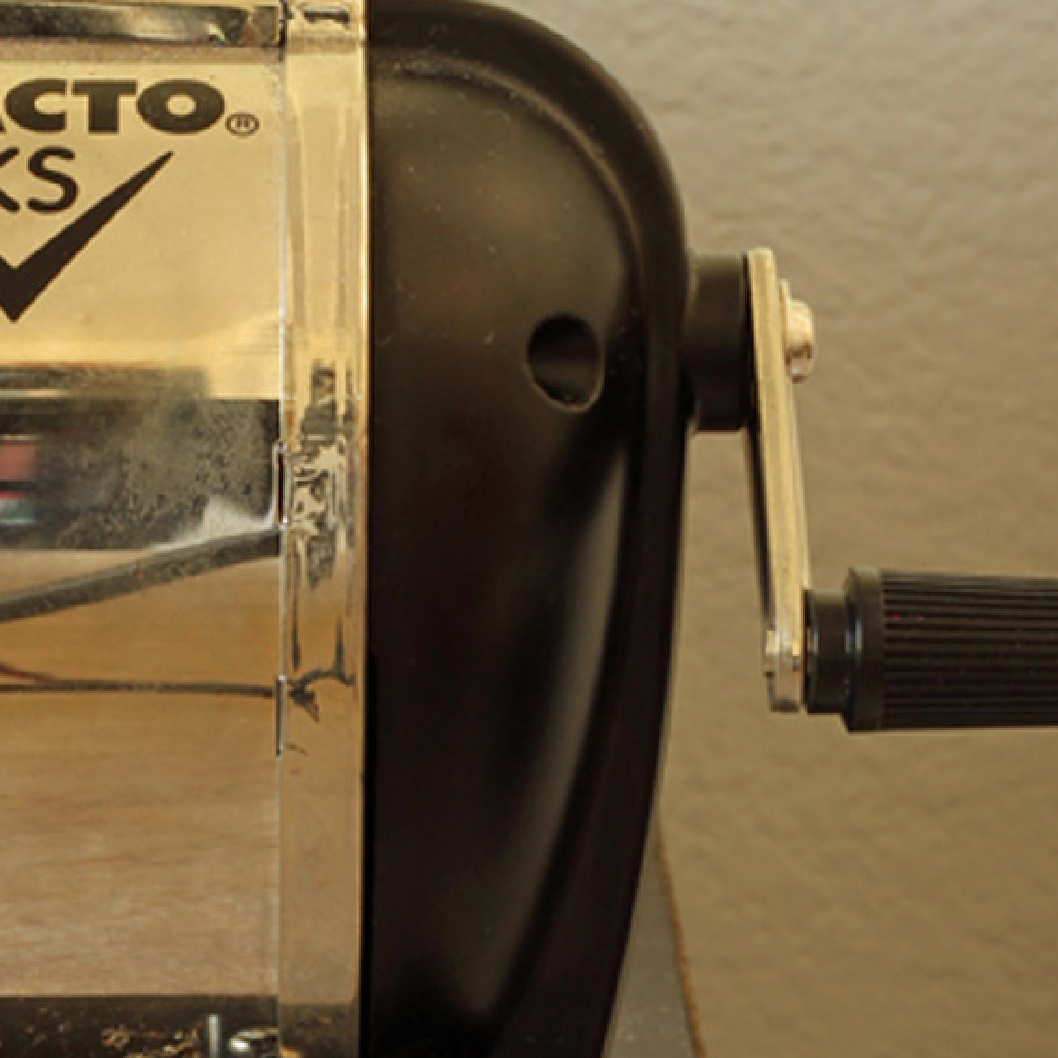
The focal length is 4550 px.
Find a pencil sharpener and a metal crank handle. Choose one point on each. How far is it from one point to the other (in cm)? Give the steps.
Pencil sharpener: pixel (190, 559), depth ≈ 47.7 cm
Metal crank handle: pixel (874, 610), depth ≈ 49.9 cm
Difference across the image ≈ 7.5 cm
Depth difference = 49.9 - 47.7 = 2.2 cm
Straight-line distance = sqrt(difference across the image^2 + depth difference^2) = sqrt(7.5^2 + 2.2^2) = 7.8 cm
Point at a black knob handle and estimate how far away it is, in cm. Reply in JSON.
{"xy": [952, 654], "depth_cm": 50.1}
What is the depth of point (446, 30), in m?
0.493
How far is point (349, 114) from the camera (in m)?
0.486
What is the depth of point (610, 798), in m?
0.495
